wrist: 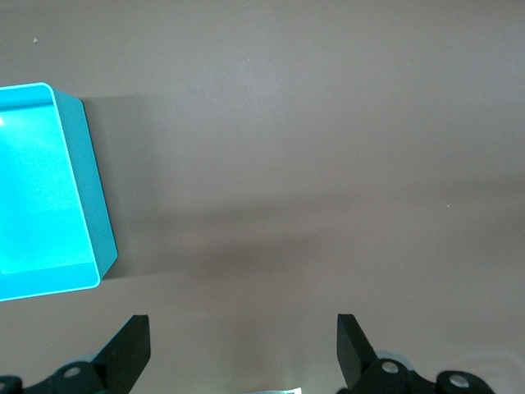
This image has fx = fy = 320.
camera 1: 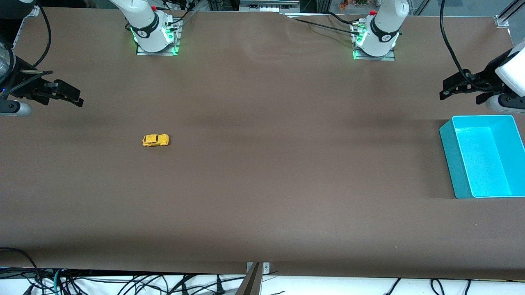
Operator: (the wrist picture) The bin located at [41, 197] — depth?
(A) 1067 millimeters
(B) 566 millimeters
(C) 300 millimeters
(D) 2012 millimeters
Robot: B
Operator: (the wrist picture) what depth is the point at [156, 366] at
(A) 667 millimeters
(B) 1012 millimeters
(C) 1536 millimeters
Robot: A
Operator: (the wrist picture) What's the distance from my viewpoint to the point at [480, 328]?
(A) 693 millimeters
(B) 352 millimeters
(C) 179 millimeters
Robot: A
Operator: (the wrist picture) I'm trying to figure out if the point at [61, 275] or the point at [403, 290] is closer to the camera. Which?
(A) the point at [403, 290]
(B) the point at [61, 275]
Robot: B
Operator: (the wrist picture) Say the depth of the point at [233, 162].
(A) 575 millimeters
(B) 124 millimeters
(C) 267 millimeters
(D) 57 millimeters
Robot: A
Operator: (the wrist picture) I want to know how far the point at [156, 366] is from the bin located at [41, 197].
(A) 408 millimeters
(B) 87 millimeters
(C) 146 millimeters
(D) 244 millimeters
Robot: A
